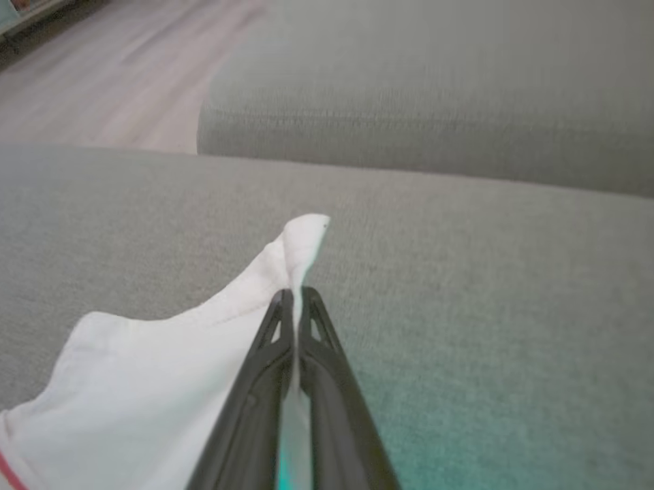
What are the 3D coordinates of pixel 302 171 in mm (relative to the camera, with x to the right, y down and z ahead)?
(-17, -50, 234)

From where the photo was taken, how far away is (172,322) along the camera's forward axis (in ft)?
0.46

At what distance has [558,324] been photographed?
5.37 inches

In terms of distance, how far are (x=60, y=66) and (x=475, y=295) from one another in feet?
6.89

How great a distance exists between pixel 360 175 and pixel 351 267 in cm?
8.9

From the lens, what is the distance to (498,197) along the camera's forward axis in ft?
0.66

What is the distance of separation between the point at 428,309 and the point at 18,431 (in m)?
0.16

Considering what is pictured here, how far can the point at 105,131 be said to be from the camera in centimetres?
106.1

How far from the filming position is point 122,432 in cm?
10.3

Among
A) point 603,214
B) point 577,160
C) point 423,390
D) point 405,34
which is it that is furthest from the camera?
point 405,34

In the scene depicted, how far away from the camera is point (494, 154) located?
31.9 centimetres

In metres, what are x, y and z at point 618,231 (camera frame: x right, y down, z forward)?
(0.142, -0.006, 0.175)

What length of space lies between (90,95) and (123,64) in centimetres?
25.9

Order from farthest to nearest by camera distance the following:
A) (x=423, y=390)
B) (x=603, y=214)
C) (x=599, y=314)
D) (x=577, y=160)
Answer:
(x=577, y=160), (x=603, y=214), (x=599, y=314), (x=423, y=390)

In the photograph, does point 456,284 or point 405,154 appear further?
point 405,154

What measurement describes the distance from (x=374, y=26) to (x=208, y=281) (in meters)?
0.37

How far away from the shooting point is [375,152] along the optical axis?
343 mm

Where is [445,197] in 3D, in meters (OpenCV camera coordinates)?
(0.067, -0.026, 0.201)

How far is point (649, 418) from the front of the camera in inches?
4.38

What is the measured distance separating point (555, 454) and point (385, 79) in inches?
12.91

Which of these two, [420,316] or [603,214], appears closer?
[420,316]

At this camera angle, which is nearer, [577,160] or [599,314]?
[599,314]

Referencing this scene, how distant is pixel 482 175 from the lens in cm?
32.7
